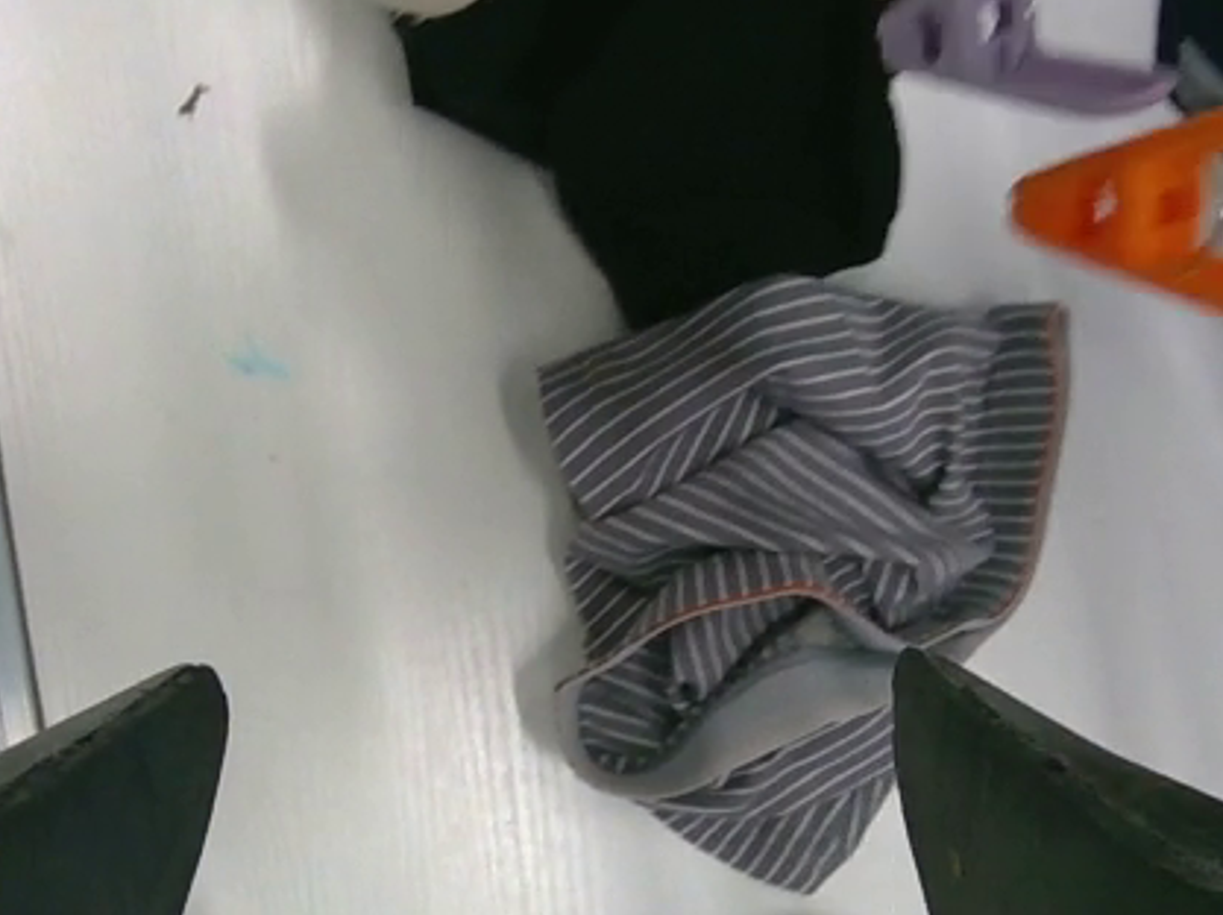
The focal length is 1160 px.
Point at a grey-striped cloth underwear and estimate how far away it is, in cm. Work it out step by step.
Position in the image: (808, 467)
Edge pixels: (751, 876), (814, 281)
Size in pixels = sqrt((814 - 751)^2 + (876 - 281)^2) = 598 px
Physical size ≈ 19.9 cm
Distance = focal length * physical size / size in pixels = 1160 * 19.9 / 598 = 38.6 cm
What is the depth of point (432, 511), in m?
0.38
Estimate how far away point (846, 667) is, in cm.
36.7
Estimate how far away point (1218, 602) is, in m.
0.46
